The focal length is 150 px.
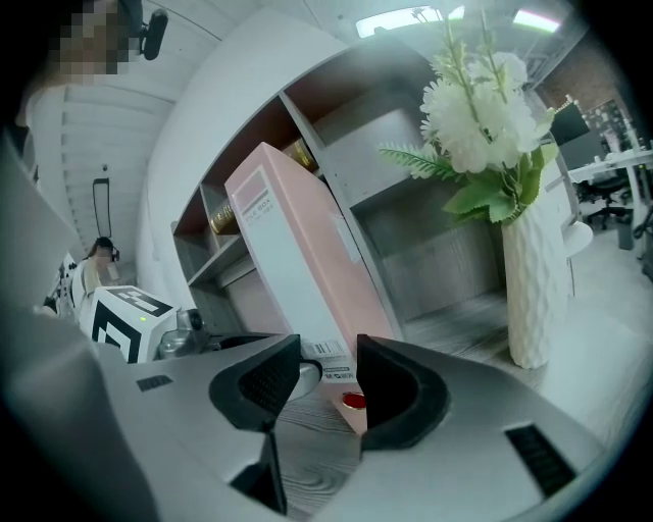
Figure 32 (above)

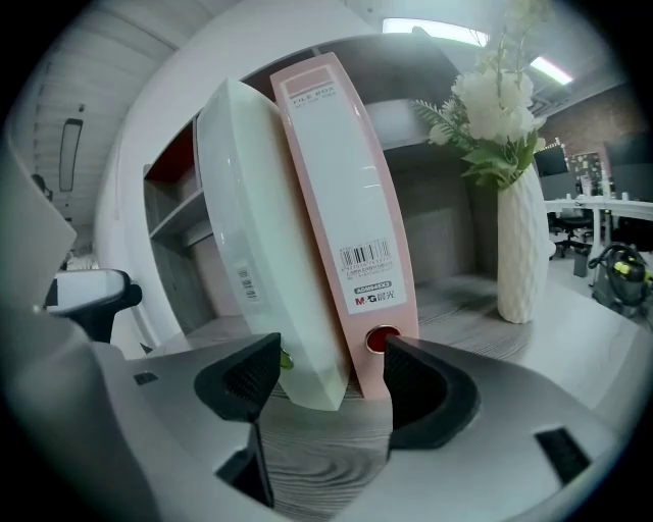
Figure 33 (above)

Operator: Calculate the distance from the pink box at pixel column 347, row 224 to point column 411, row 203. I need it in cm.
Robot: ~29.1 centimeters
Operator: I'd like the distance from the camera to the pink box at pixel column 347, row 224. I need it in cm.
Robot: ~9.5 centimeters
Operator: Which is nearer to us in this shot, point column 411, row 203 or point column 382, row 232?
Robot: Point column 382, row 232
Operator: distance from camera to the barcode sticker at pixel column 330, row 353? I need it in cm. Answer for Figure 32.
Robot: ~11.2 centimeters
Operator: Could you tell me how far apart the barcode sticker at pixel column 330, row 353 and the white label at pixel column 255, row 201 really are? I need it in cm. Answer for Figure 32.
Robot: ~13.4 centimeters
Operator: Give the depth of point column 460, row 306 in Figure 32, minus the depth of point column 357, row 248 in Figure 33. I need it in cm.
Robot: 16.8 centimeters
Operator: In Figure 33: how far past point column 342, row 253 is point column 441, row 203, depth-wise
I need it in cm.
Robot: ~18.9 centimeters
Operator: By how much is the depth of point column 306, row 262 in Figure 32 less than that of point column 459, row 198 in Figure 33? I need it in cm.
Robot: 17.2 centimeters
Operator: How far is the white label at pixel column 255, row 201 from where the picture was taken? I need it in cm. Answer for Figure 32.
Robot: ~10.9 centimeters
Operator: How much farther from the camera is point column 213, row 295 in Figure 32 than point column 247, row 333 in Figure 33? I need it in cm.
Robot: 19.7 centimeters
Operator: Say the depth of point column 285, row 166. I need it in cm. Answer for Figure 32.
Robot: ~11.4 centimeters
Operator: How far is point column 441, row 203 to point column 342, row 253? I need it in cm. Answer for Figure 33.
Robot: ~33.6 centimeters
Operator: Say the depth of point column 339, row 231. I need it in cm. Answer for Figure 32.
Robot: ~16.9 centimeters
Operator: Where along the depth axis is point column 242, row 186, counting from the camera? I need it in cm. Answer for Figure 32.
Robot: ~11.2 centimeters
